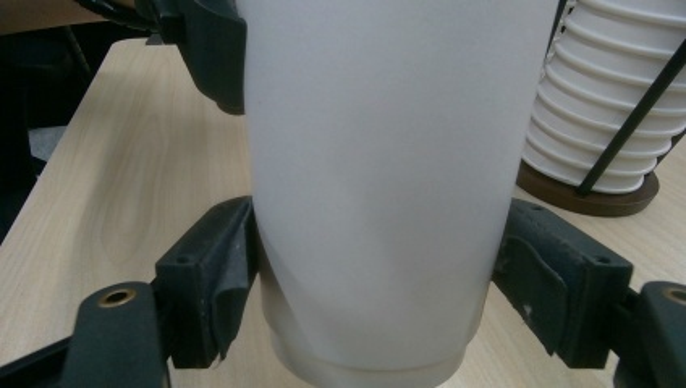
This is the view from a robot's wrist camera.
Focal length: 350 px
Question: What distance separates the spot at (494, 340) from the camera? Round it.
Answer: 0.16 m

Question: Tell me the distance from the viewpoint to the spot at (135, 128). Round it.
Answer: 0.28 m

Question: What's the range from the camera to the spot at (304, 264)? Round it.
Answer: 0.07 m

Question: Camera distance of the spot at (505, 240)? Round it.
Answer: 0.08 m

